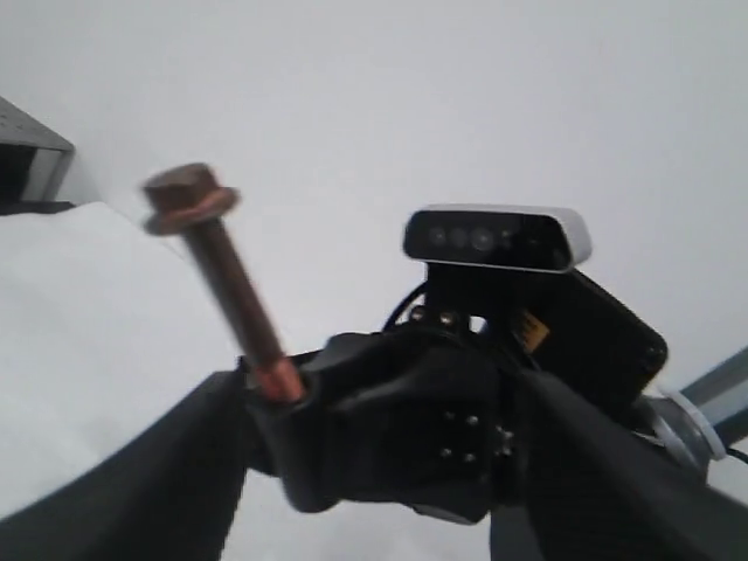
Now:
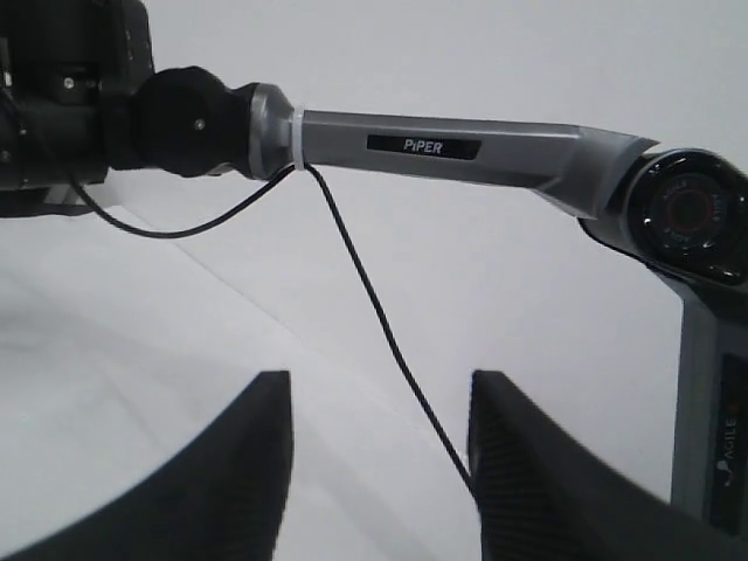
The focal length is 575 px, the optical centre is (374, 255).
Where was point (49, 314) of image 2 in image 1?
[20, 322]
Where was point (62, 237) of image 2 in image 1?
[38, 238]
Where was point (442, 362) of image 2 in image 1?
hidden
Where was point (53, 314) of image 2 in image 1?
[24, 322]
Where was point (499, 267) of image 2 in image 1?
hidden
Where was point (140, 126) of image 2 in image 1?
moved
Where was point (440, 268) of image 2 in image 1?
hidden
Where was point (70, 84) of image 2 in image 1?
moved
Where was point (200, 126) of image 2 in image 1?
moved
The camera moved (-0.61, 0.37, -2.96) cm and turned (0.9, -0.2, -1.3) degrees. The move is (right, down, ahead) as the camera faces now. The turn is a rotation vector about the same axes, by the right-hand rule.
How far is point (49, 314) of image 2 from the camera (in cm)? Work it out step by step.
Same point in image 1: (20, 322)
Lens distortion: small
Corrected for the turn = (20, 322) rotated by (-0.9, 0.2, 1.3) degrees = (21, 323)
Disparity in x = 21 - 49 = -28 px
Pixels from centre = 21 - 374 = -353 px
Depth = (focal length * move right - pixels from centre * move ahead) / disparity = (575 * (-0.61) - (-353) * (-2.96)) / (-28) = (-350.75 - 1044.88) / (-28) = -1395.63 / (-28) = 49.8 cm
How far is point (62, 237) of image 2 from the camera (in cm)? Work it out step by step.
Same point in image 1: (38, 238)
Lens distortion: small
Corrected for the turn = (38, 238) rotated by (-0.9, 0.2, 1.3) degrees = (41, 239)
Disparity in x = 41 - 62 = -21 px
Pixels from centre = 41 - 374 = -333 px
Depth = (focal length * move right - pixels from centre * move ahead) / disparity = (575 * (-0.61) - (-333) * (-2.96)) / (-21) = (-350.75 - 985.68) / (-21) = -1336.43 / (-21) = 63.6 cm
